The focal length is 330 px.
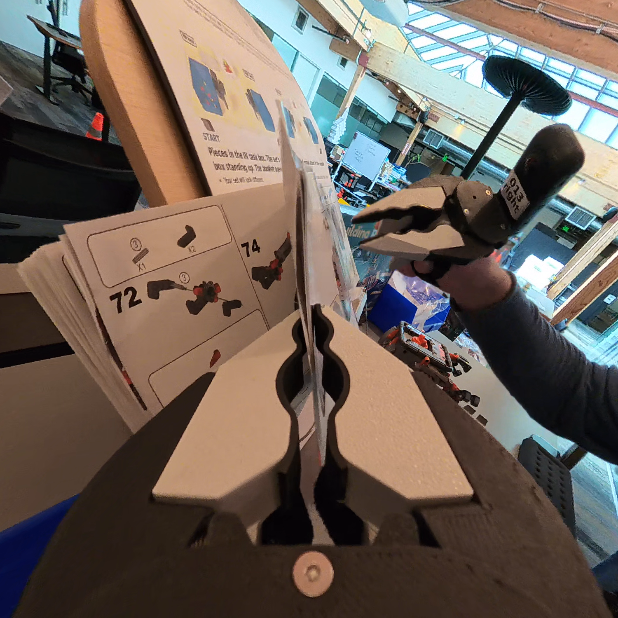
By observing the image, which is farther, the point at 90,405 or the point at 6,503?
the point at 90,405

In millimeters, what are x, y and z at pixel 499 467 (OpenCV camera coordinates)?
(40, 33, 65)

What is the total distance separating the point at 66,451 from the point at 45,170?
3.823 ft

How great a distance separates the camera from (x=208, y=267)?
5.84 inches

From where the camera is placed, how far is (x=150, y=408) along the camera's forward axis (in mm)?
120

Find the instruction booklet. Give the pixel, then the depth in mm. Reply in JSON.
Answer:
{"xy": [176, 273], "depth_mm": 136}

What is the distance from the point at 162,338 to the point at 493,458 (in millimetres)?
115

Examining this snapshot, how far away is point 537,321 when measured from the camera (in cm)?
44.2

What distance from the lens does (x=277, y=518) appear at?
304mm

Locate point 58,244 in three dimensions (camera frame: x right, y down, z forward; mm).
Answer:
(-77, -19, 106)

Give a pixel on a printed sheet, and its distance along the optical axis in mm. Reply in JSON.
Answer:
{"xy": [219, 89], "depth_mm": 206}

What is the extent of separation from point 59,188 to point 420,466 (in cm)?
147.8

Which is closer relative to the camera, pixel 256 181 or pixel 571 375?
pixel 256 181

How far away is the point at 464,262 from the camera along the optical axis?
0.324m

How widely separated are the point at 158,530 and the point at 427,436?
57 mm

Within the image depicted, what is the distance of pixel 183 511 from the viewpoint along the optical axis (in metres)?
0.058

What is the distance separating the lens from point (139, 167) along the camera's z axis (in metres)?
0.147

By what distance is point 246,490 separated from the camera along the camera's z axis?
6.2cm

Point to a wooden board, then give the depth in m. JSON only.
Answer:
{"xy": [120, 98], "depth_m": 0.139}

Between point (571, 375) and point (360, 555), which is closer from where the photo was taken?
point (360, 555)
